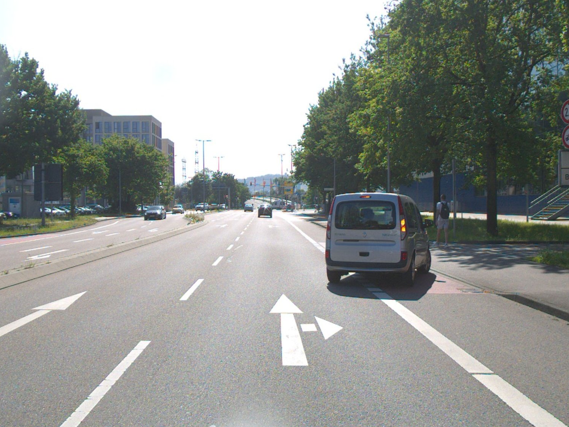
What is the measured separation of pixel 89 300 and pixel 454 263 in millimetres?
10102

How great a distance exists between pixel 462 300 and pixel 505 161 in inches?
1081

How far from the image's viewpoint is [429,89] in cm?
2763

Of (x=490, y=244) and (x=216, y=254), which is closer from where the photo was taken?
(x=216, y=254)

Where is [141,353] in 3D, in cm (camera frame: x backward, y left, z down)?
(-640, 150, 139)

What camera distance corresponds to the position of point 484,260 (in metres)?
16.5

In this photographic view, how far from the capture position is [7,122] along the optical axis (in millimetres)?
45082

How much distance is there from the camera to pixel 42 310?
28.8 feet

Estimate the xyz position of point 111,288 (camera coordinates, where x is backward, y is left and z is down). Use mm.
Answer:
(-11269, 3195, 1309)

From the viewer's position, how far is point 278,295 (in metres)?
10.6

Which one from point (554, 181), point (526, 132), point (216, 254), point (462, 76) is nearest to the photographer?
point (554, 181)

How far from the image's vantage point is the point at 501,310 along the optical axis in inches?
364

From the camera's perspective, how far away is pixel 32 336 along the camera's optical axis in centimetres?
706

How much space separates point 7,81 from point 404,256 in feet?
138

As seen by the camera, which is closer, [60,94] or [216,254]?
[216,254]

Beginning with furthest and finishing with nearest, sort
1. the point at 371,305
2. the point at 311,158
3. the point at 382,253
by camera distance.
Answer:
the point at 311,158
the point at 382,253
the point at 371,305

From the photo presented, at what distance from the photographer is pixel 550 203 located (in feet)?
154

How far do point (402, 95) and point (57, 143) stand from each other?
28186mm

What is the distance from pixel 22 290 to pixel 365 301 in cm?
603

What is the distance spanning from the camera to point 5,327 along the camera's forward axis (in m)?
7.56

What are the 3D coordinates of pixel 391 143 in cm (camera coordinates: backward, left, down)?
(-3083, -539, -336)

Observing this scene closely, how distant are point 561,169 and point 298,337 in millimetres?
10756

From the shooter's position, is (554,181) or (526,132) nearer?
(554,181)
